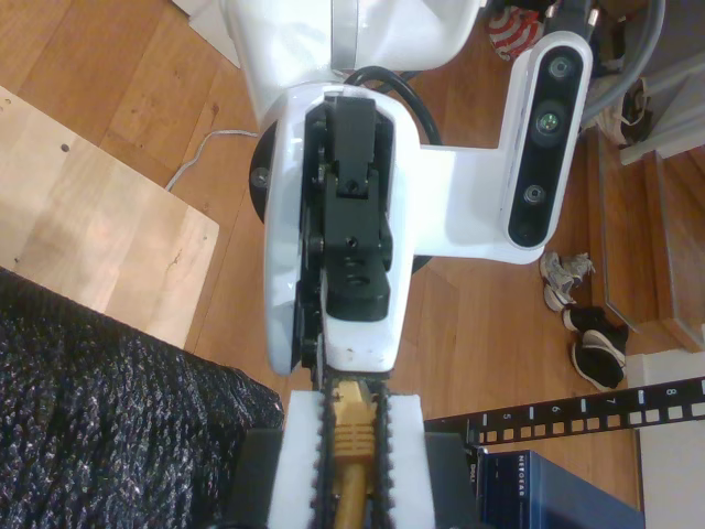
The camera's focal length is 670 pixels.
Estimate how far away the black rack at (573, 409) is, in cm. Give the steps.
Real size ≈ 2.8 cm
Opposite edges: (564, 399), (569, 436)
Size in pixels = sqrt((569 - 564)^2 + (436 - 399)^2) = 37 px
Depth = focal length * real size / size in pixels = 670 * 2.8 / 37 = 50.7 cm
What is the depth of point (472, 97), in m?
2.95
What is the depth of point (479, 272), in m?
2.59
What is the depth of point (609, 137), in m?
3.57
